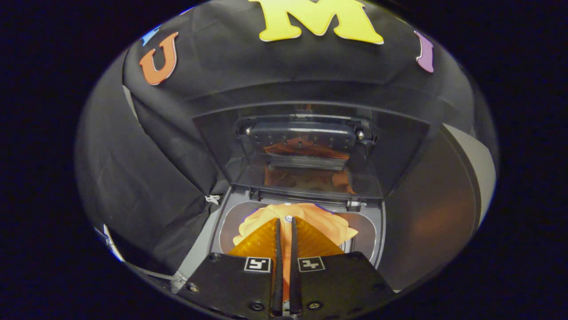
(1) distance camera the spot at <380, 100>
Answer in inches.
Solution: 15.4
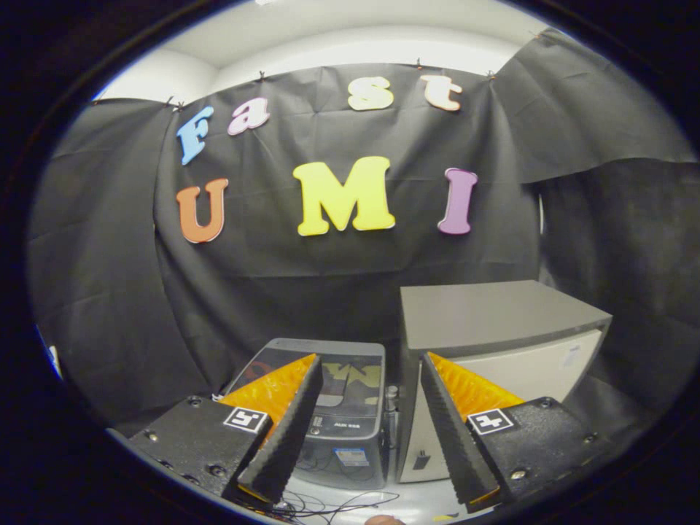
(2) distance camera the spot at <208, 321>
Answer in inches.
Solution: 40.4
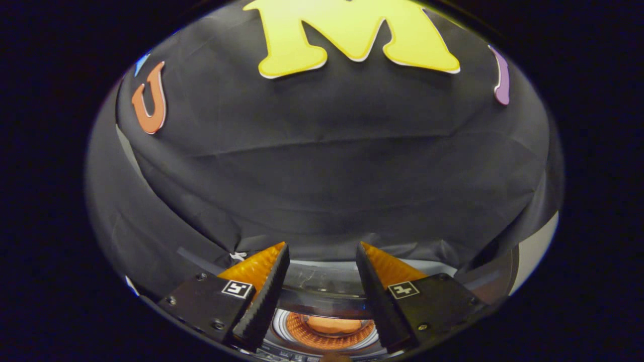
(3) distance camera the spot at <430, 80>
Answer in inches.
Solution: 7.4
